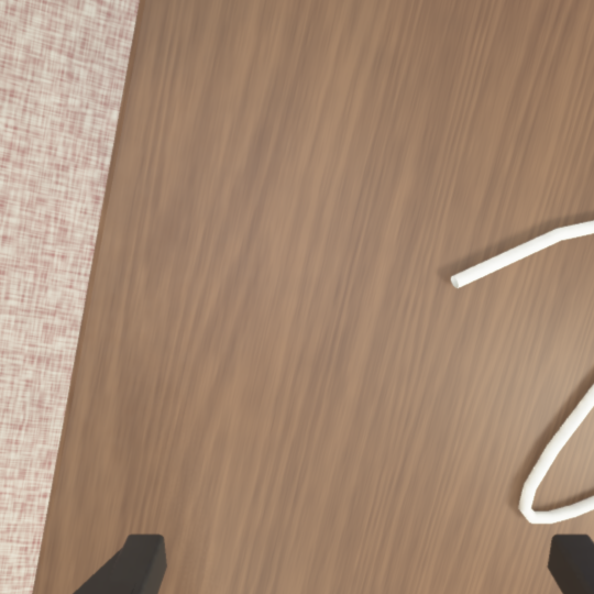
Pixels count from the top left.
[request] How far is the spot at x=440, y=277 away from the spot at x=403, y=59?
Options: 18.3 cm | 8.4 cm
[reply] 8.4 cm
[request] How far is the spot at x=590, y=528 away from the spot at x=444, y=424?
Options: 5.9 cm | 10.9 cm
[reply] 10.9 cm
[request] How far is the spot at x=140, y=266 away from the spot at x=441, y=561?
Options: 11.4 cm | 4.1 cm | 18.9 cm | 6.9 cm
[reply] 18.9 cm
[request] Depth reading at the spot at x=140, y=266?
Options: 11.0 cm | 17.6 cm | 44.9 cm | 28.1 cm
[reply] 17.6 cm
[request] What's the depth of the spot at x=420, y=542 in this frame?
Options: 7.2 cm | 12.8 cm | 22.8 cm | 4.1 cm
[reply] 22.8 cm
[request] Of the spot at x=444, y=424 and the spot at x=590, y=528, which sits deeper in the scene?
Options: the spot at x=444, y=424 | the spot at x=590, y=528
[reply] the spot at x=590, y=528
[request] Say whether the spot at x=403, y=59 is located less than 30 cm from the camera that shot this.
Options: No | Yes
[reply] Yes
